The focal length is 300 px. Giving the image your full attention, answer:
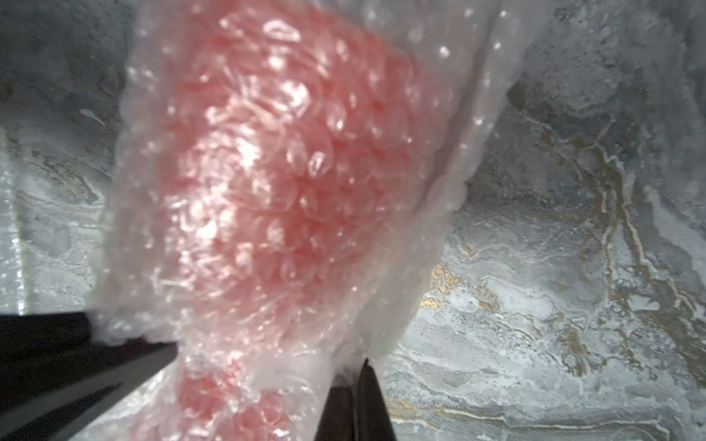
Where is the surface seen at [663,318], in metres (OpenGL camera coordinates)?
(0.167, -0.049, -0.154)

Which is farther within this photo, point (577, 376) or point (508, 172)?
point (577, 376)

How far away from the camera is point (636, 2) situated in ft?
0.411

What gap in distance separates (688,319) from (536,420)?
0.317 ft

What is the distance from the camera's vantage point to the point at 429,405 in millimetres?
180

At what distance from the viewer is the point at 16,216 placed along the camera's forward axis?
0.180 meters

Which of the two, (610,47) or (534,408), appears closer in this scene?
(610,47)

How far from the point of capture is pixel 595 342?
0.161 metres

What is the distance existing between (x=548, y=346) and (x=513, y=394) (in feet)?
0.113

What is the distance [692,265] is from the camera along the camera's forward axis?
147 millimetres

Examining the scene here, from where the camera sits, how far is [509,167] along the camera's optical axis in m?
0.146

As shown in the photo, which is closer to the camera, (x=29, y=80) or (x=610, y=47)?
(x=610, y=47)

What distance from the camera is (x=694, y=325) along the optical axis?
0.504ft

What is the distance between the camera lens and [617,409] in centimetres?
16.9

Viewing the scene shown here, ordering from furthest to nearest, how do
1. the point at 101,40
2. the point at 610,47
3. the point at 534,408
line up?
the point at 534,408, the point at 101,40, the point at 610,47

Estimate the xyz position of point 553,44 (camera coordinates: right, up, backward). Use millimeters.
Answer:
(92, 75, -132)

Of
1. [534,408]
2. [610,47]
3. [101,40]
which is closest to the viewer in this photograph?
[610,47]

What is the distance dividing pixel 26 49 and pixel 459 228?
0.237 metres

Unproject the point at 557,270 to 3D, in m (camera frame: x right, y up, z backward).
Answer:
(0.109, -0.025, -0.154)

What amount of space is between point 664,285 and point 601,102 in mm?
98

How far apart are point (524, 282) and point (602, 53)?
10.8cm

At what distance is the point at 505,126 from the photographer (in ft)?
0.465

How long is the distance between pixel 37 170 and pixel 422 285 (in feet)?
0.724
